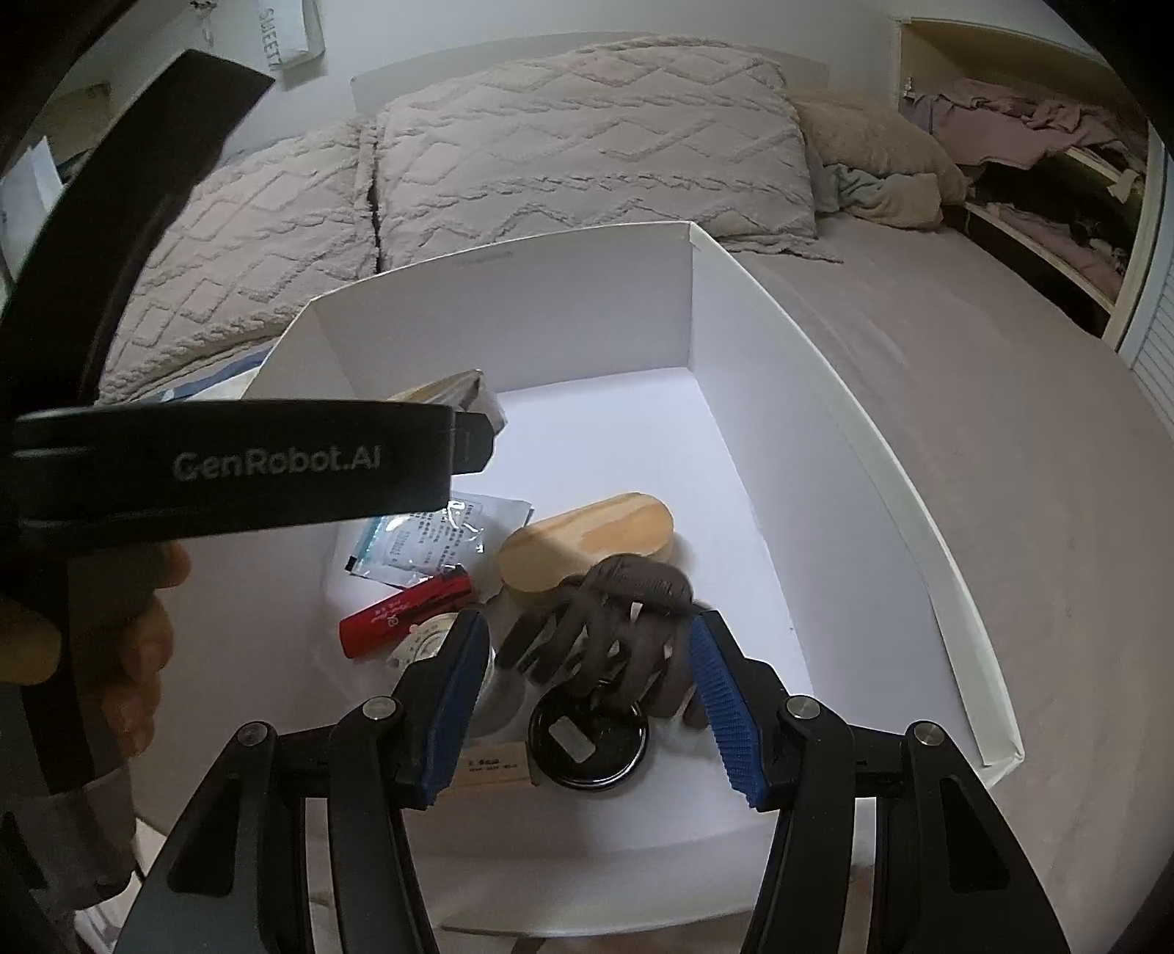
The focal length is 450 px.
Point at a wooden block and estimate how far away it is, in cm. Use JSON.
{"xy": [564, 544], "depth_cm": 21.0}
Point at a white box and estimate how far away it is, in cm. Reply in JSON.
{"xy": [637, 362], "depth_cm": 31.8}
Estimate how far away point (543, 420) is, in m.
0.301
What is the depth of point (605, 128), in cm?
46.3
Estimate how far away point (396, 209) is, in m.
0.509
